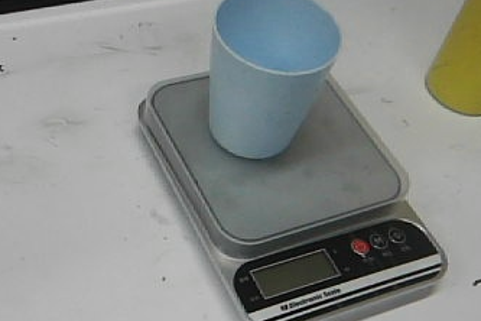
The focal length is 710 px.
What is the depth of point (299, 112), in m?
0.426
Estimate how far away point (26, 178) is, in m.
0.472
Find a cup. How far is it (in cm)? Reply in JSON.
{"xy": [276, 42], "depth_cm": 44.6}
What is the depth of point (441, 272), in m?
0.452
